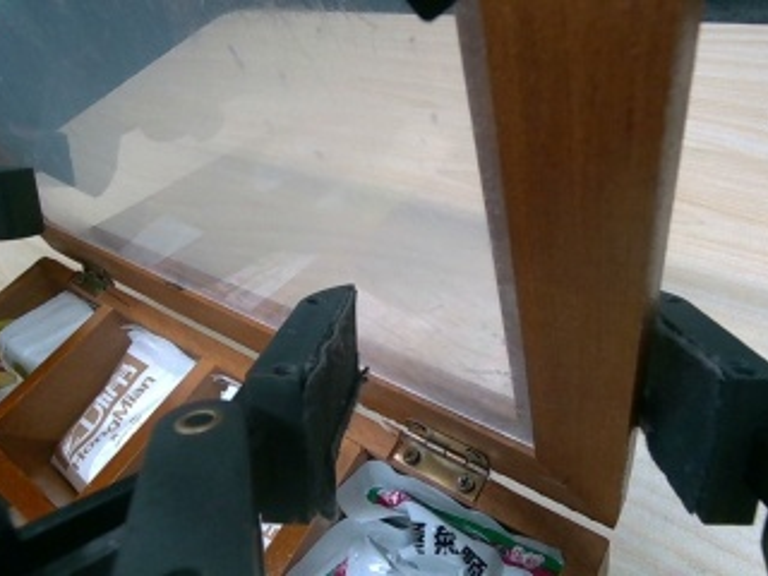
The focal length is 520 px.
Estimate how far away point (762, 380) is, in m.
0.065
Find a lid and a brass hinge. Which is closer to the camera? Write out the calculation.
Lid: pixel (322, 159), depth ≈ 7.5 cm
Brass hinge: pixel (433, 457), depth ≈ 13.0 cm
Comparison: 7.5 < 13.0
Closer: lid
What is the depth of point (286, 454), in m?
0.069
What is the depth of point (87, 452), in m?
0.178
